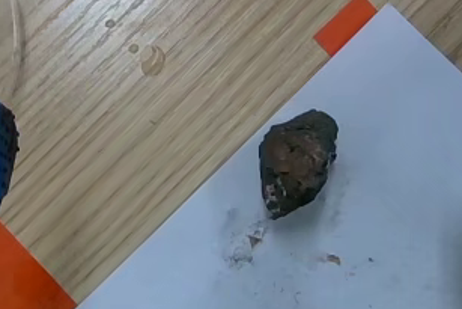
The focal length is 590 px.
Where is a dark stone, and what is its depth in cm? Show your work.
Location: (297, 149)
Endpoints: (297, 117), (303, 205)
Size in pixels = √((303 − 297)² + (205 − 117)²) = 88 px
Real size ≈ 2.2 cm
Depth = focal length × real size / size in pixels = 590 × 2.2 / 88 = 14.8 cm
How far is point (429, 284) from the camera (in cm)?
15.5
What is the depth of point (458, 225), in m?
0.16
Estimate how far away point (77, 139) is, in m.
0.16
